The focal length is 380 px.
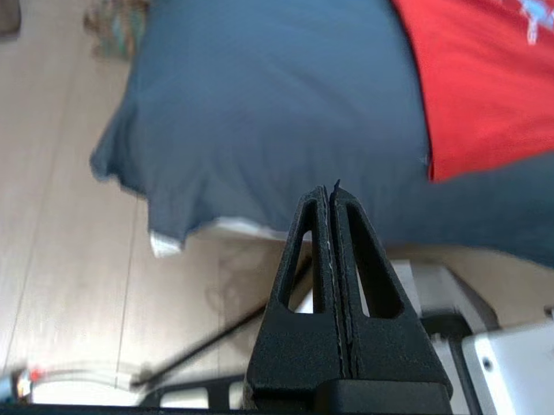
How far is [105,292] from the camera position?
2.757 ft

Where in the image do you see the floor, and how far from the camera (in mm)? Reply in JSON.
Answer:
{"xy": [11, 202], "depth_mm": 881}

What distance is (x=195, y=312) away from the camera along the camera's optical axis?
855 mm

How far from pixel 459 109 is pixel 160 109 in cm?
34.2

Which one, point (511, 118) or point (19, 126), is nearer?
point (511, 118)

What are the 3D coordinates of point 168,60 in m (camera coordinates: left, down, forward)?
(0.113, -0.154, 0.402)

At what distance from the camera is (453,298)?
692 millimetres

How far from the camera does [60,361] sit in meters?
0.78

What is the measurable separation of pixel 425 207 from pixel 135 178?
15.40 inches

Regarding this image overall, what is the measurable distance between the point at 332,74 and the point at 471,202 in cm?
27.7

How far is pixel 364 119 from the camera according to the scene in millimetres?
427

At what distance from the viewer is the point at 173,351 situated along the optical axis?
817 millimetres

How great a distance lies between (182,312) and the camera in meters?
0.85

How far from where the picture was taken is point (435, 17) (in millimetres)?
472

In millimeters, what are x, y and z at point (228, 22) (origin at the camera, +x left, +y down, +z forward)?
(52, -200, 411)

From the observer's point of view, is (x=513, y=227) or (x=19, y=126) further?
(x=19, y=126)
